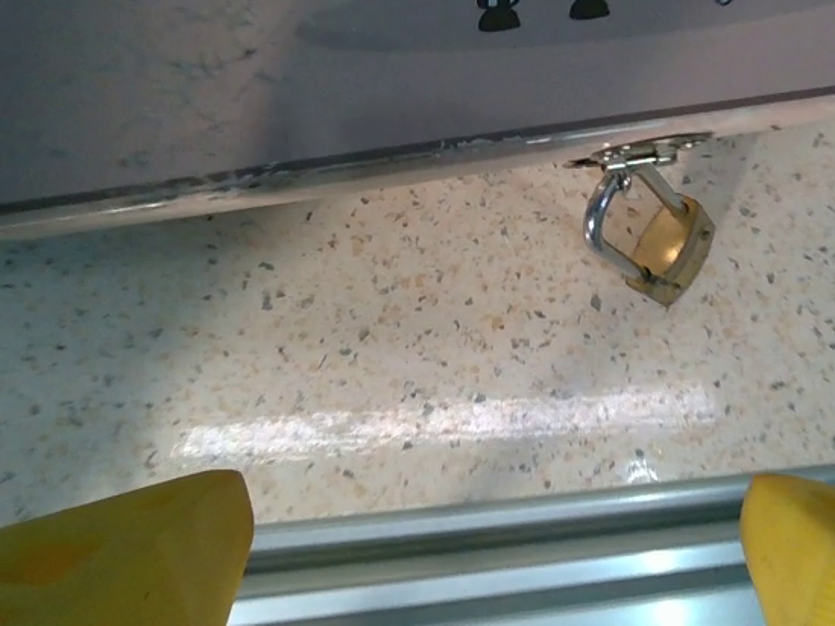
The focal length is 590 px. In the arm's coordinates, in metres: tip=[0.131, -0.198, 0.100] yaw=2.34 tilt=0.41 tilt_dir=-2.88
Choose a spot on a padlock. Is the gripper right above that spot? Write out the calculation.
Padlock: pixel (665, 243)
Where the gripper would land: (432, 366)
Offset right in the picture: about 0.065 m
Offset up in the picture: about 0.039 m
Picture right, in the arm's axes = (cos(yaw), sin(yaw)) = (cos(2.34), sin(2.34)) = (-0.696, 0.718)
Picture up, in the arm's axes = (-sin(yaw), cos(yaw)) = (-0.718, -0.696)
Move = offset right * picture right + offset up * picture up = 0.065 * (-0.696, 0.718) + 0.039 * (-0.718, -0.696) = (-0.073, 0.020) m
Goal = tip + move = (0.131, -0.198) + (-0.073, 0.020) = (0.058, -0.178) m
Length of the move = sqrt((-0.073)^2 + 0.020^2) = 0.076 m
Lined up (within 0.02 m)? 0.076 >= 0.02, so no
